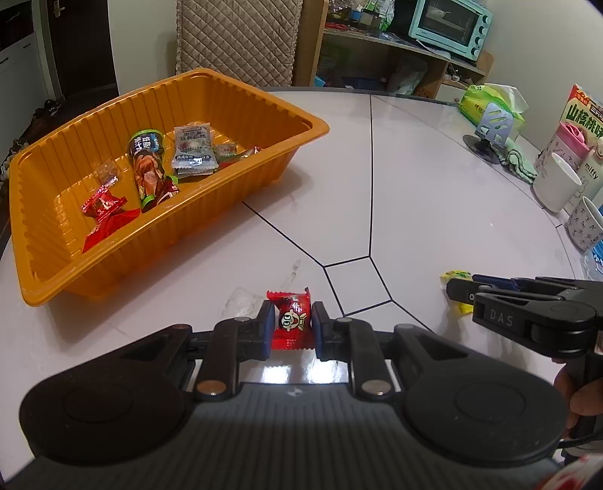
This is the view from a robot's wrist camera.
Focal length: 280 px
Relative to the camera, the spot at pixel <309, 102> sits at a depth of 16.4 inches.
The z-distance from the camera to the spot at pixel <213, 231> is 9.2 inches.
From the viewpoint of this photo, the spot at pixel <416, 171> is 13.2 inches away.
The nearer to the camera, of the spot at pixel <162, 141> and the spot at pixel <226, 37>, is the spot at pixel <162, 141>.
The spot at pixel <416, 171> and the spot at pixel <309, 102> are 8.1 inches apart.
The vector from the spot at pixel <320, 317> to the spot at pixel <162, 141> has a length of 10.8 inches.
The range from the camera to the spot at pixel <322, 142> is 13.5 inches.
